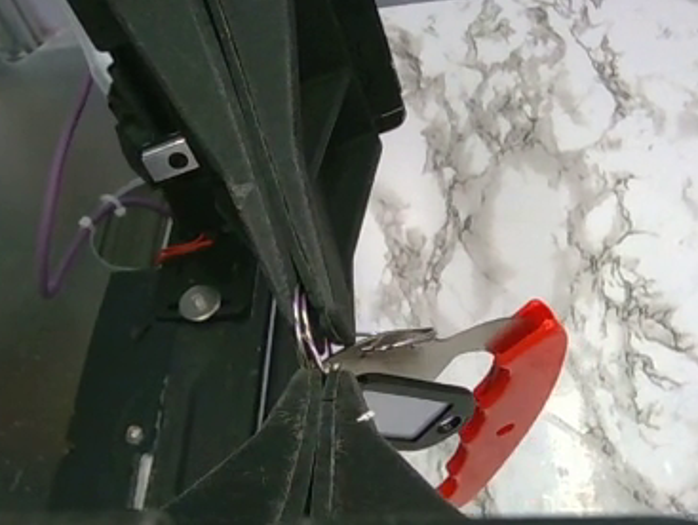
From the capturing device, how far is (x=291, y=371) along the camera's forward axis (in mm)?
484

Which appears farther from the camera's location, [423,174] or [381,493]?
[423,174]

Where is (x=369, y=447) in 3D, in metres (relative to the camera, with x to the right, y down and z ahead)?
(0.003, 0.025, 0.100)

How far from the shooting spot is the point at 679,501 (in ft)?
1.278

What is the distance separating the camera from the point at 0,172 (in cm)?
66.2

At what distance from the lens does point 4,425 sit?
0.493 m

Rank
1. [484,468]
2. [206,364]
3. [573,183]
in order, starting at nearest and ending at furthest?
[484,468] < [206,364] < [573,183]

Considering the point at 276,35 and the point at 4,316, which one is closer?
the point at 276,35

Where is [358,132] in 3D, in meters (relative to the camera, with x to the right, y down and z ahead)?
(0.003, -0.036, 0.211)

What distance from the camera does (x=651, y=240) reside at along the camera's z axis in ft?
1.635

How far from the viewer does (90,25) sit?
0.615ft

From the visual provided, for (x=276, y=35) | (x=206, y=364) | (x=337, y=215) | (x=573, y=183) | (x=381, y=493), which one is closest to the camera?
(x=381, y=493)

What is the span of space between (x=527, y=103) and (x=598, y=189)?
0.347ft

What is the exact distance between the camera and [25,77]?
0.748 meters

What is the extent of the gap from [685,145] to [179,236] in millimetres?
380

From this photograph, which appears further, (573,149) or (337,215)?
(573,149)

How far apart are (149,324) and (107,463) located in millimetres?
103

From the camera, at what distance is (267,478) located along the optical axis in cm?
9.0

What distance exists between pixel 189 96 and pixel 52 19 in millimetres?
709

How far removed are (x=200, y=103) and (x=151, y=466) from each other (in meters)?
0.343

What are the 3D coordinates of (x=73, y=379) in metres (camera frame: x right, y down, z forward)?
(-0.188, 0.080, 0.507)

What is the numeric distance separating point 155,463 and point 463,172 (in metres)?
0.302

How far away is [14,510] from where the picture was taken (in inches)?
18.14
